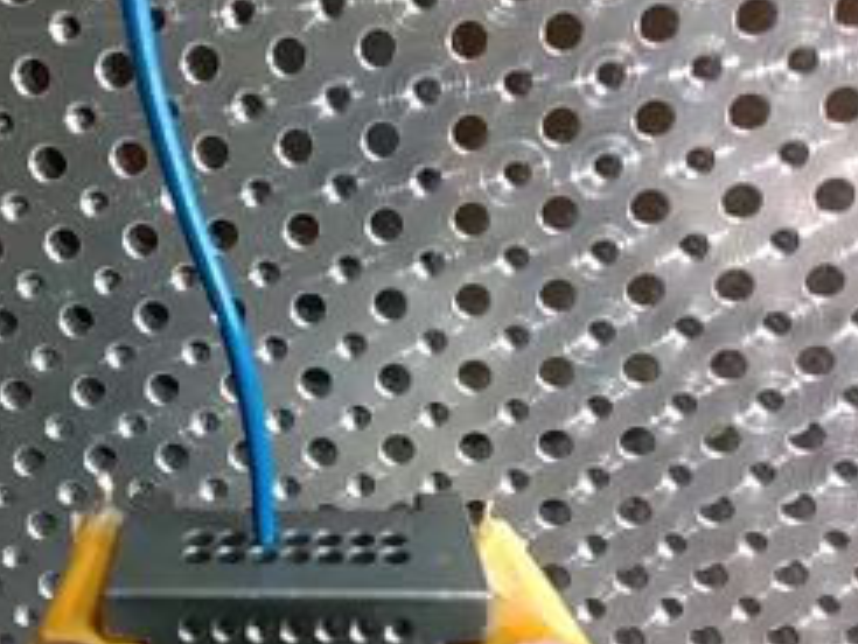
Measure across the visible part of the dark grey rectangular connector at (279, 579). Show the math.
True size ≈ 4.1 cm
Edges: (110, 579), (485, 579)
Size in pixels = 485 - 110 = 375 px
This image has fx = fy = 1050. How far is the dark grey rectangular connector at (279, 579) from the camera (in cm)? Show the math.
Distance from the camera = focal length * true size / size in pixels = 1050 * 4.1 / 375 = 11.5 cm
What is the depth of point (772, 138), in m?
0.235
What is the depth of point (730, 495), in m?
0.270
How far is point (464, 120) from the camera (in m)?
0.243
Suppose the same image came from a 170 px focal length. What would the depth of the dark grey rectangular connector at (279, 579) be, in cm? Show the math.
Distance from the camera = focal length * true size / size in pixels = 170 * 4.1 / 375 = 1.9 cm
